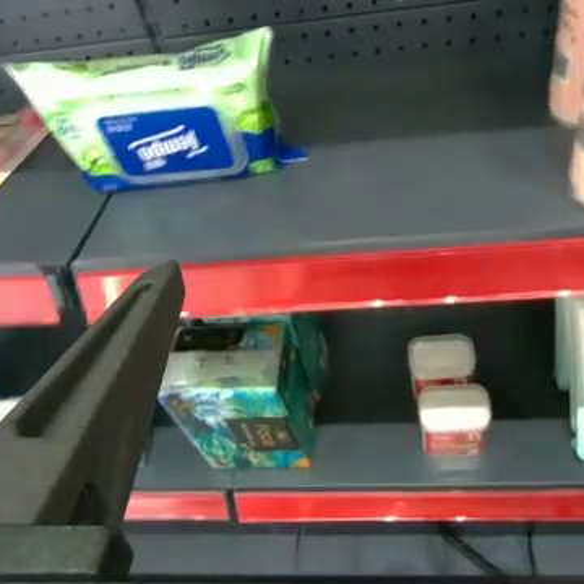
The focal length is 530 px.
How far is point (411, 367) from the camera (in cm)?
69.8
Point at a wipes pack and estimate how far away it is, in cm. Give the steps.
Position in the image: (156, 106)
Edges: (145, 55), (163, 184)
Apparent size = sqrt((163 - 145)**2 + (184 - 55)**2) = 130 px
Physical size ~ 9.7 cm
Distance = focal length * physical size / apparent size = 530 * 9.7 / 130 = 39.5 cm
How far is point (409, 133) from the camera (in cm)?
45.5
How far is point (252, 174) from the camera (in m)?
0.44
